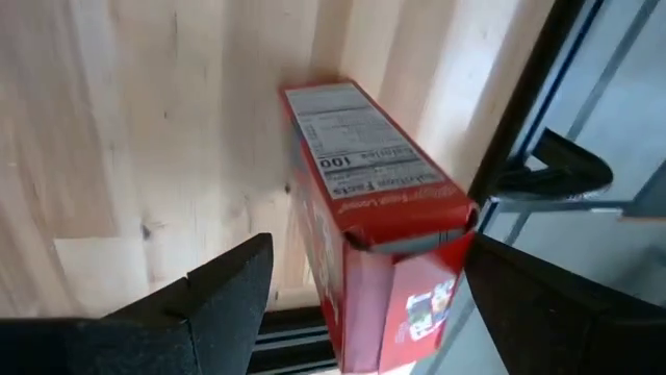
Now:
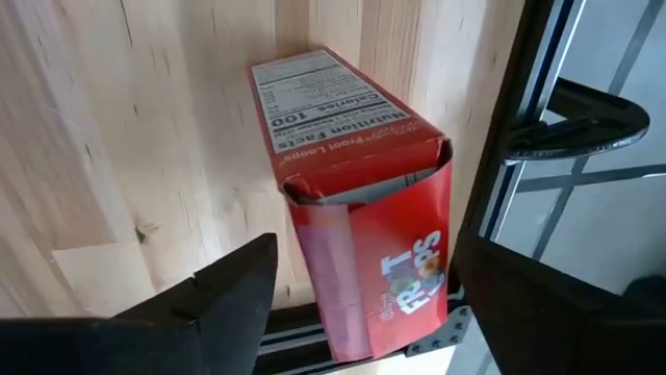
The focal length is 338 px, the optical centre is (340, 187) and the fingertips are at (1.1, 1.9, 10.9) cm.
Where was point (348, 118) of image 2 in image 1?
[390, 171]
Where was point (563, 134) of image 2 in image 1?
[543, 181]
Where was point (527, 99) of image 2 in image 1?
[517, 147]
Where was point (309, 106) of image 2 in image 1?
[352, 151]
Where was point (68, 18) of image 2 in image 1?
[119, 20]
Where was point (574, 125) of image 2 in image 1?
[553, 173]
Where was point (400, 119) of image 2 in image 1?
[435, 181]
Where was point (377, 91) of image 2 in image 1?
[409, 143]
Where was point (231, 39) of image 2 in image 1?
[270, 59]
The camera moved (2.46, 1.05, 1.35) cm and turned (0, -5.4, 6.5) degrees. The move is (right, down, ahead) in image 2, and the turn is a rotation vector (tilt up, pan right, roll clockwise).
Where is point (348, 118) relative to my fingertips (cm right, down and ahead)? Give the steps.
In image 1: (390, 171)
Lens distortion: small
Corrected for the turn = (390, 171) rotated by (0, 5.4, -6.5) degrees = (421, 163)
Disparity in x = 421 - 348 = 73 px
Pixels from centre = 421 - 340 = 81 px
Depth = (focal length · move right - pixels from centre · move ahead) / disparity = (338 · 2.46 - 81 · 1.35) / 73 = (831.48 - 109.35) / 73 = 722.13 / 73 = 9.9 cm
Right of the camera = (x - centre x) · depth / focal length = (348 - 340) · 9.9 / 338 = 0.2 cm
Down from the camera = (y - centre y) · depth / focal length = (118 - 187) · 9.9 / 338 = -2.0 cm
Offset = (right, down, depth) - fingertips = (0.2, -2.0, 9.9) - (1.1, 1.9, 10.9) = (-0.9, -3.9, -1.0) cm
Would the fingertips close on that exact spot? no
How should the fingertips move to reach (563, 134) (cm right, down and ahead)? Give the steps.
In image 1: (543, 181)
Lens distortion: small
Corrected for the turn = (543, 181) rotated by (0, 5.4, -6.5) degrees = (587, 154)
Disparity in x = 587 - 563 = 24 px
Pixels from centre = 587 - 340 = 247 px
Depth = (focal length · move right - pixels from centre · move ahead) / disparity = (338 · 2.46 - 247 · 1.35) / 24 = (831.48 - 333.45) / 24 = 498.03 / 24 = 20.8 cm
Right of the camera ≈ 13.9 cm
Down from the camera ≈ -3.3 cm
Offset = (right, down, depth) - fingertips = (13.9, -3.3, 20.8) - (1.1, 1.9, 10.9) = (12.8, -5.2, 9.9) cm
Would the fingertips close on that exact spot? no
